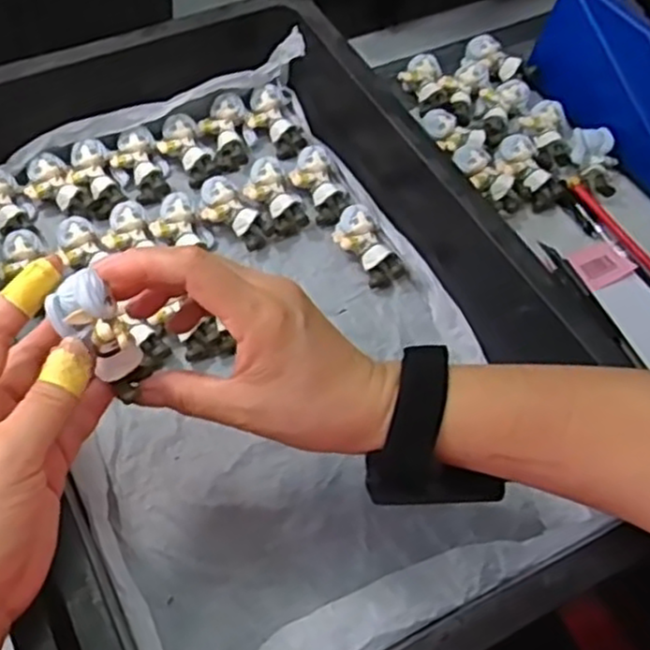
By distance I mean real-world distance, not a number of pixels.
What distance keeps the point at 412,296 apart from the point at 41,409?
0.31 meters

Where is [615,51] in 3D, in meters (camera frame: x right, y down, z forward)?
(0.217, -0.208, 0.584)

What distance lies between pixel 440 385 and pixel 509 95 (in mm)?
367

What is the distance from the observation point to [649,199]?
1.961 feet

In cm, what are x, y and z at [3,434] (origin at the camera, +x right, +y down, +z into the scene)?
(-12.2, 4.1, 25.8)

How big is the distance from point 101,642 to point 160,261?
0.16 m

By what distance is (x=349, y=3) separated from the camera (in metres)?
0.65

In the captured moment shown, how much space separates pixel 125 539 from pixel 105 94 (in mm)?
357

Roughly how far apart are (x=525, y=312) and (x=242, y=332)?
0.20m

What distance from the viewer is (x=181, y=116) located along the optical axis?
559 millimetres

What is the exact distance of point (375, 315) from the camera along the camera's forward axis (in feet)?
1.69

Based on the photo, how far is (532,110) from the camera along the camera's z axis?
0.63m

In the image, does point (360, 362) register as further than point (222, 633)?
No

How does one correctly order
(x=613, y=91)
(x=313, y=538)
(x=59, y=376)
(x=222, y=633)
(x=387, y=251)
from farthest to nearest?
(x=613, y=91)
(x=387, y=251)
(x=313, y=538)
(x=222, y=633)
(x=59, y=376)

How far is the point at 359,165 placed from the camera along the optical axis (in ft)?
1.84

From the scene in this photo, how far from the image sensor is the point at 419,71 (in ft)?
2.08

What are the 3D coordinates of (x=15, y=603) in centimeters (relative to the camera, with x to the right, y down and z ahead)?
(-11.9, 10.7, 26.1)

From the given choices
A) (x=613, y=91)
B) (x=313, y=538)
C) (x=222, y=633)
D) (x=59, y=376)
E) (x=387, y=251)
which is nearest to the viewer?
(x=59, y=376)

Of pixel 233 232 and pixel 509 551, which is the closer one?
pixel 509 551

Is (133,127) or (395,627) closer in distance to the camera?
(395,627)

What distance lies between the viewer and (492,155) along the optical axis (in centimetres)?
59.9

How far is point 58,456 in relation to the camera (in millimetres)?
314

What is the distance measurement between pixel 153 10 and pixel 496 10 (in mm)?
338
